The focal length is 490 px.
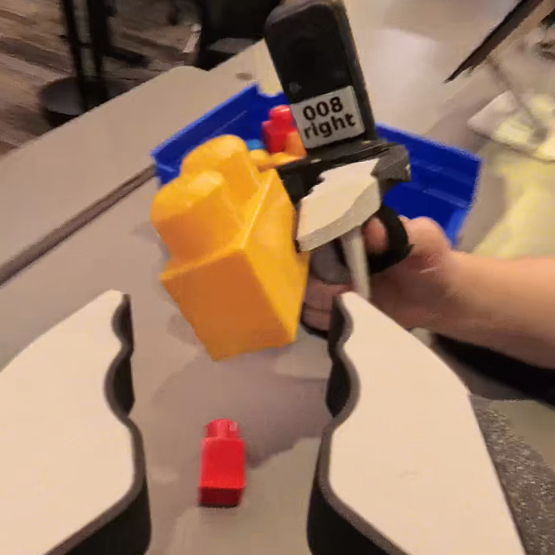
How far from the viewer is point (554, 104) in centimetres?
102.3

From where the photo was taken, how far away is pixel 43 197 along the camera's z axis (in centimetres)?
56.7

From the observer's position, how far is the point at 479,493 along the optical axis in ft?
0.24

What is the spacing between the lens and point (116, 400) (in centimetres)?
8.8

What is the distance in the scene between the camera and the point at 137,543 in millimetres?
69

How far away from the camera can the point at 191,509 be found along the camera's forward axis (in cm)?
33.4

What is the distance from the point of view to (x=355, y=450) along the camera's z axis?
0.258ft

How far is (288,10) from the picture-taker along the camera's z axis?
279 mm

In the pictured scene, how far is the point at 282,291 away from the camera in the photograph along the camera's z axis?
160 mm
